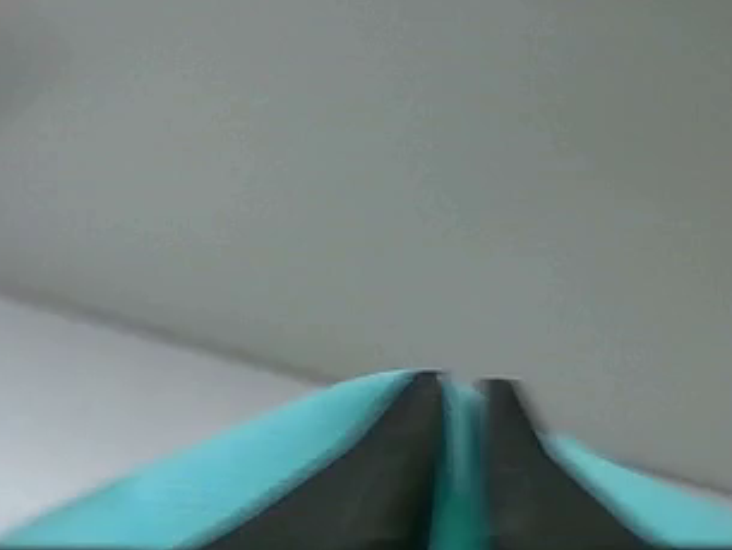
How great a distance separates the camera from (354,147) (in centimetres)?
36.8

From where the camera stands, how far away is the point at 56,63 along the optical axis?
39.4cm

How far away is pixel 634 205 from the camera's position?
33.5 cm

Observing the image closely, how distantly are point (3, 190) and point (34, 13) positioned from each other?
153mm

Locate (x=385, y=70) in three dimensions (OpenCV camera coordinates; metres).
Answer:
(0.007, -0.070, 0.326)

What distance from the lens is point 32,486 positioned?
1.805 ft

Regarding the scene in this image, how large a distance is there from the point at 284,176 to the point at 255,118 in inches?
1.32

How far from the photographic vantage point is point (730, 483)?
0.485 metres

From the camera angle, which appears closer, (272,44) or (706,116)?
(706,116)

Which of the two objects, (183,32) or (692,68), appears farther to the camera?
(183,32)

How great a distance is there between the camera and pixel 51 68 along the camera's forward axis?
0.397 meters

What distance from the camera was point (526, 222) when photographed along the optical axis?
1.202 feet

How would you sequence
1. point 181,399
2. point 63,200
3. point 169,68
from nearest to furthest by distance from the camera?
point 169,68 < point 63,200 < point 181,399

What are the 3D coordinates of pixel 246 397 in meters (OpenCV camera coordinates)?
(-0.069, 0.072, 0.567)

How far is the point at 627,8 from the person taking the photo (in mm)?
267

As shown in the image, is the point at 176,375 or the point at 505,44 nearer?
the point at 505,44

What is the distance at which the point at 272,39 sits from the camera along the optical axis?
1.097ft

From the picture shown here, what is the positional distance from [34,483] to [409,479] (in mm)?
496

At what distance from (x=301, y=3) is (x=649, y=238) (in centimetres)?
15.2

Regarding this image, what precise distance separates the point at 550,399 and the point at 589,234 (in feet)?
0.479

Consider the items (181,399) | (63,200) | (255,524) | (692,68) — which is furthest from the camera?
(181,399)

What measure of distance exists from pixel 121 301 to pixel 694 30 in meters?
0.387

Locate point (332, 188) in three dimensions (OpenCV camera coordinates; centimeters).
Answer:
(-1.3, -3.6, 39.5)
